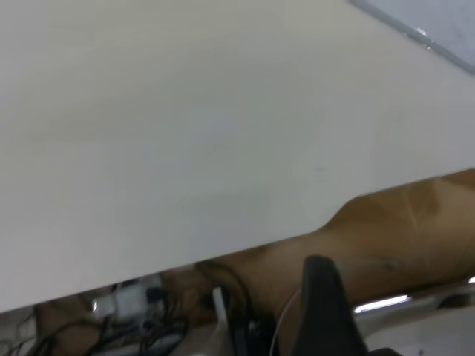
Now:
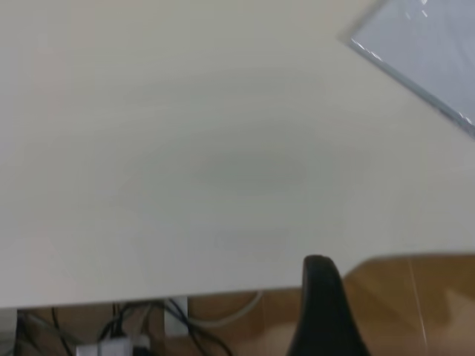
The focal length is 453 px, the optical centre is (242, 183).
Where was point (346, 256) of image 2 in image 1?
[332, 201]
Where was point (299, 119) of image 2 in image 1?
[265, 66]
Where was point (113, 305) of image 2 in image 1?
hidden
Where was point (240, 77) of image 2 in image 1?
[196, 29]
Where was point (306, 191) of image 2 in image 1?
[283, 143]
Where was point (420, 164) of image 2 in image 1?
[393, 93]
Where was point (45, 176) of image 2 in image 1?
[20, 173]
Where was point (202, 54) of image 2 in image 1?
[151, 9]
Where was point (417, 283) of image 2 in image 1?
hidden
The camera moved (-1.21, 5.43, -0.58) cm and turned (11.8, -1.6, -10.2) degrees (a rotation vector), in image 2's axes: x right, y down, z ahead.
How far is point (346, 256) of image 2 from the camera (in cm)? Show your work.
In image 1: (332, 201)
Lens distortion: small
Corrected for the turn = (332, 201) rotated by (-11.8, 1.6, 10.2) degrees = (335, 314)
Parallax in y = 314 - 256 = 58 px
Pixels from centre = 314 - 183 = 131 px
Depth = (focal length * move down - pixels from centre * move ahead) / parallax = (453 * 5.43 - 131 * (-0.58)) / 58 = (2459.79 - (-75.98)) / 58 = 2535.77 / 58 = 43.7 cm
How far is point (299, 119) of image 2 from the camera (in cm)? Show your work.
In image 1: (265, 66)
Lens distortion: small
Corrected for the turn = (265, 66) rotated by (-11.8, 1.6, 10.2) degrees = (288, 168)
Parallax in y = 168 - 119 = 49 px
Pixels from centre = 168 - 183 = -15 px
Depth = (focal length * move down - pixels from centre * move ahead) / parallax = (453 * 5.43 - (-15) * (-0.58)) / 49 = (2459.79 - 8.7) / 49 = 2451.09 / 49 = 50.0 cm
